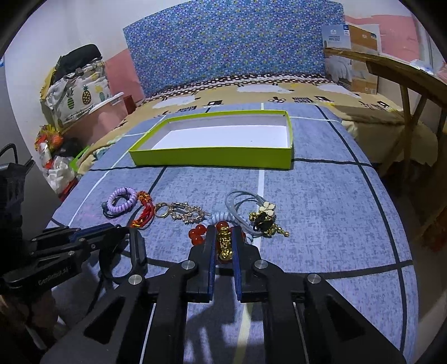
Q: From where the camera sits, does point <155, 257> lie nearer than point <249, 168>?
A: Yes.
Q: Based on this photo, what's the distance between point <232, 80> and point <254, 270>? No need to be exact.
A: 1411 mm.
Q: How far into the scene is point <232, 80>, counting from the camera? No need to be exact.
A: 1170 mm.
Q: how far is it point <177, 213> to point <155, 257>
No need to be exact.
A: 60 mm.
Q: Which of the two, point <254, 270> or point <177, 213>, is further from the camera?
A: Point <177, 213>.
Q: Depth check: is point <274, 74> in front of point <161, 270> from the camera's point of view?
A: No.
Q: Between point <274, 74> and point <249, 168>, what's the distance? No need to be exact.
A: 1362 mm.
